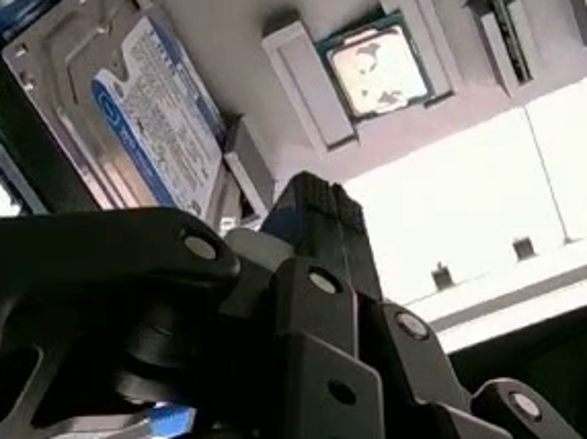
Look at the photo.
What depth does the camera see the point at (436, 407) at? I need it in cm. Around 10.5cm.
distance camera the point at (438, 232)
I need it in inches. Somewhere near 15.0in.
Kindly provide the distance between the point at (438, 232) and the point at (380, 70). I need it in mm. About 89mm, straight-line.
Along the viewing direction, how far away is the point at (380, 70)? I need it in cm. Roughly 33.0cm.
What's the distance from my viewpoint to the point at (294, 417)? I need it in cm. Depth: 8.6cm.
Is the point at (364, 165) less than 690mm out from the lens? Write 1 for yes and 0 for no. 1
